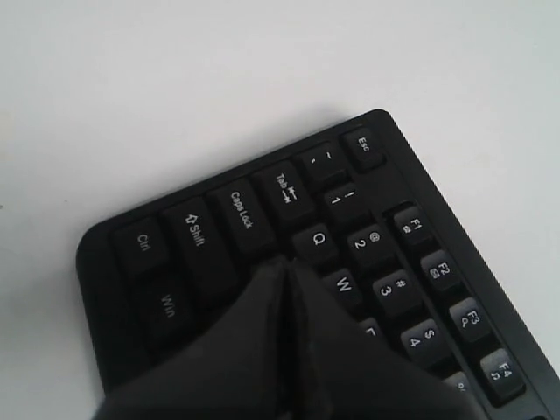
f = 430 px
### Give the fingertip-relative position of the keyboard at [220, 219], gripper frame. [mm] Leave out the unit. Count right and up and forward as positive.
[-24, 7, 50]

